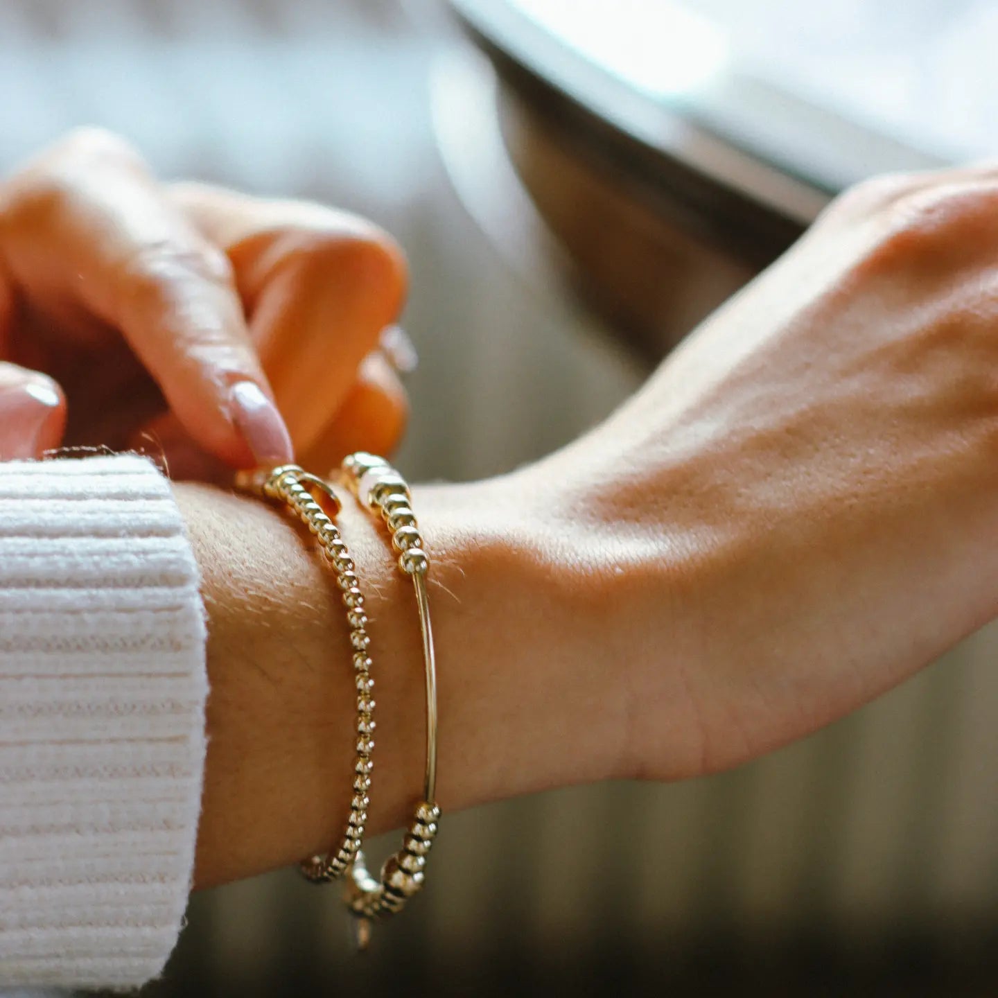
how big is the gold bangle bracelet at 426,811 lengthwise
70 millimeters.
